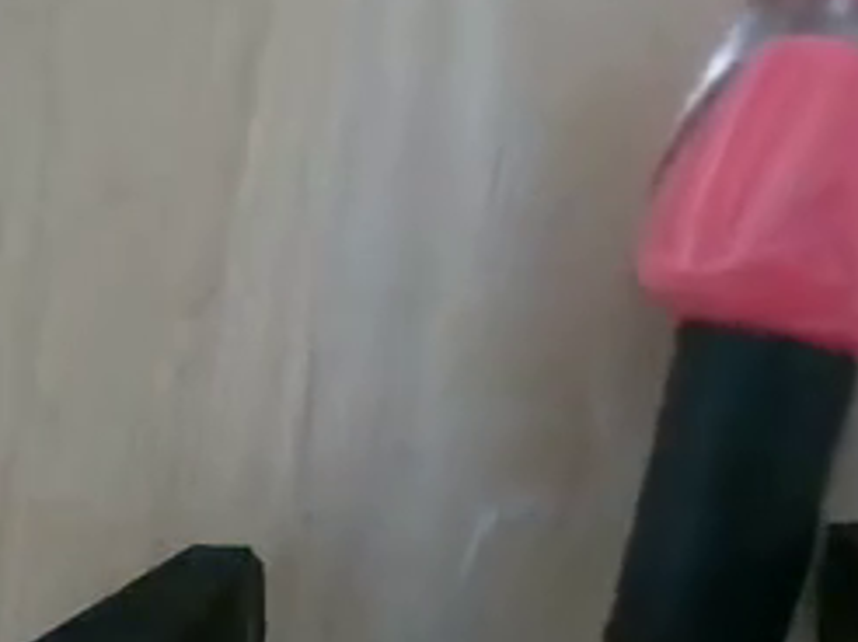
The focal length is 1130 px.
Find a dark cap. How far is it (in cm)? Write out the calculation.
Position in the image: (727, 514)
Endpoints: (642, 488), (818, 533)
Size in pixels = √((818 − 642)² + (533 − 488)²) = 182 px
Actual size ≈ 1.5 cm
Distance from the camera = focal length × actual size / size in pixels = 1130 × 1.5 / 182 = 9.3 cm
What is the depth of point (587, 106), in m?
0.108
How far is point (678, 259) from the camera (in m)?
0.094
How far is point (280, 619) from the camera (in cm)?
11.1
